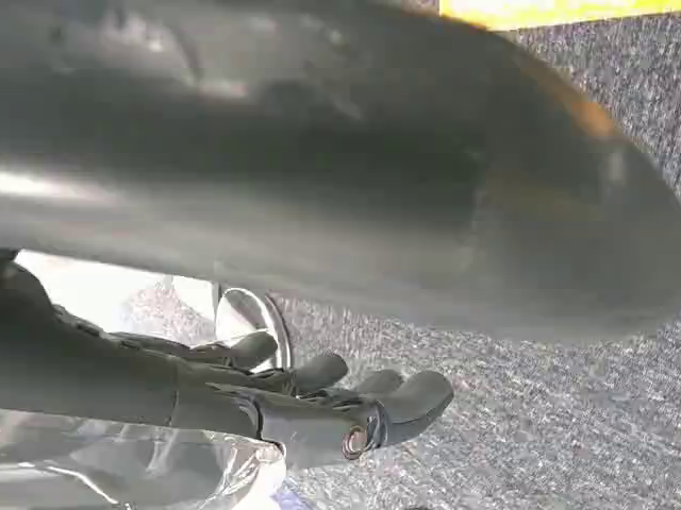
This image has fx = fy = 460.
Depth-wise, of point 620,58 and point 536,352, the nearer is point 620,58.
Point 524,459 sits 68.6 cm from the camera.
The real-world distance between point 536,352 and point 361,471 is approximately 49.0 cm.
